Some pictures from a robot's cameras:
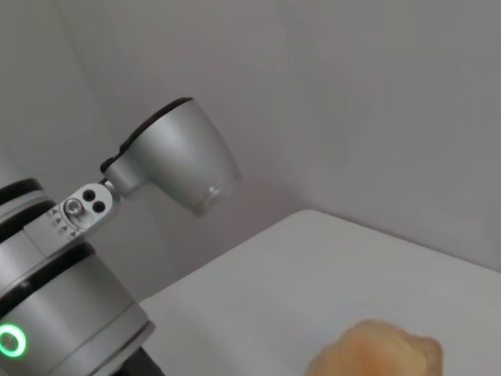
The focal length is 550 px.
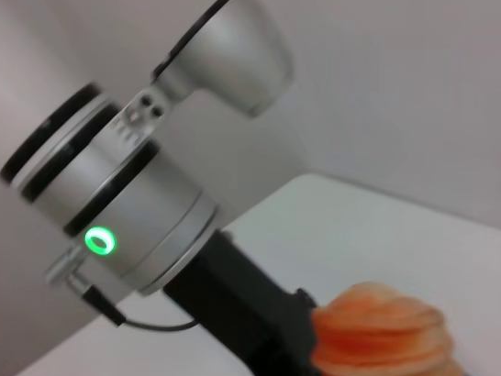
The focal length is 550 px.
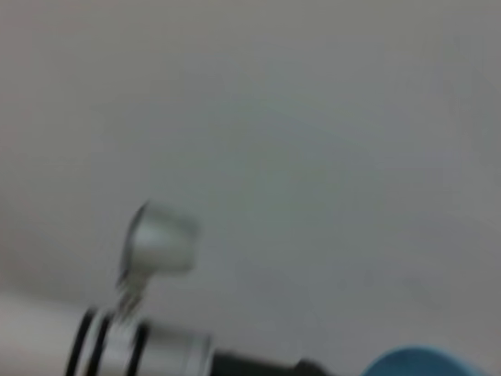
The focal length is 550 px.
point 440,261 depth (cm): 55.3
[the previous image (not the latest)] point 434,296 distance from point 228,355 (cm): 20.7
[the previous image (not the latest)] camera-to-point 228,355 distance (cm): 55.1
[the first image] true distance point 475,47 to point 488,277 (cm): 21.4
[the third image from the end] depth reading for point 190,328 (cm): 60.7
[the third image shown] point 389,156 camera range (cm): 52.0
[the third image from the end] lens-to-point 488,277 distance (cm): 50.9
